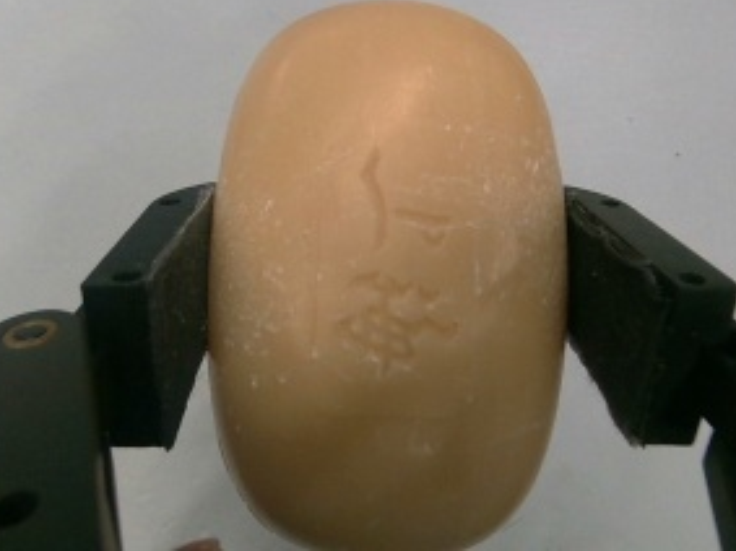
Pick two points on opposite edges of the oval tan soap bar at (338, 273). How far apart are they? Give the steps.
Actual span ≈ 5.8 cm
Edges: (211, 270), (564, 281)
Span in pixels = sqrt((564 - 211)^2 + (281 - 270)^2) = 353 px
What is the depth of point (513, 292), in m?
0.086
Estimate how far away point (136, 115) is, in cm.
18.3
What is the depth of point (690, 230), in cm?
18.3
